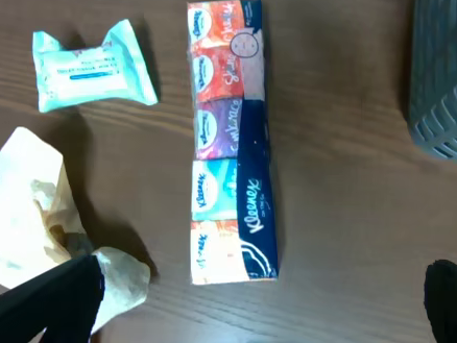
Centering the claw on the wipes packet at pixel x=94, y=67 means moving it seventeen centimetres to the left and zero centimetres up.
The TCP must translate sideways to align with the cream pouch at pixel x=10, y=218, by twenty-five centimetres to the left.
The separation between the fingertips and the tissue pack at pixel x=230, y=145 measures twenty-one centimetres.
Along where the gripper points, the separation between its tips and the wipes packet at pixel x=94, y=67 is twenty-six centimetres.
